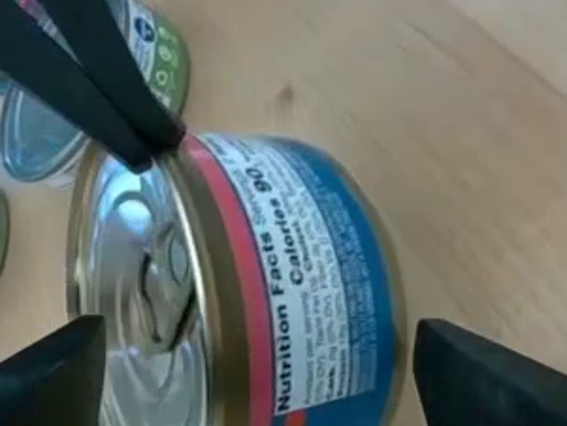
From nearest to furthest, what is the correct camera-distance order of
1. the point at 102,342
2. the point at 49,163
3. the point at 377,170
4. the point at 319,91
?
1. the point at 102,342
2. the point at 377,170
3. the point at 319,91
4. the point at 49,163

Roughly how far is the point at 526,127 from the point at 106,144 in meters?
0.092

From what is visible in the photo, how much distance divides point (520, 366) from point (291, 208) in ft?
0.135

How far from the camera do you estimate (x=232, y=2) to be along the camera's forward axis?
224 mm

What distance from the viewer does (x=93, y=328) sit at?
0.093 m

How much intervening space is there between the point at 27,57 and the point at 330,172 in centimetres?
5.7

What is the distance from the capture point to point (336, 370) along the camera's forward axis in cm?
10.0

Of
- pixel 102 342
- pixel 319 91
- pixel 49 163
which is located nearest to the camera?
pixel 102 342

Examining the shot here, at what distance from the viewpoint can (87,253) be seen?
13.8 cm

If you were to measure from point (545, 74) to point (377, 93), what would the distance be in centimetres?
4.2

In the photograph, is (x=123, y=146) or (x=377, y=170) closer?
(x=123, y=146)

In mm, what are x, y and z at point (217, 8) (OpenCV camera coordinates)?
(-25, -76, 230)

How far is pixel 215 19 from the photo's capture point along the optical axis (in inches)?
8.93

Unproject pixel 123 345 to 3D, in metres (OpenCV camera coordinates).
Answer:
(-0.034, 0.028, 0.124)

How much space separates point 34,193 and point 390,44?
18.4 cm

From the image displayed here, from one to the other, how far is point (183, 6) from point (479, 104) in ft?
0.458

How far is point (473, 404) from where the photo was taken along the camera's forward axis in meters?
0.090

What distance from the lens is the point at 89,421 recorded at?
9.0 centimetres

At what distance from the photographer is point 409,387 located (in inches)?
5.38

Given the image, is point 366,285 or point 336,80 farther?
point 336,80

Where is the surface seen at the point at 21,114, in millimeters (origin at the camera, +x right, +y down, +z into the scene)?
(-104, -40, 234)

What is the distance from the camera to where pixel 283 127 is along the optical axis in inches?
7.40

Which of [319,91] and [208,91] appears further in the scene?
[208,91]
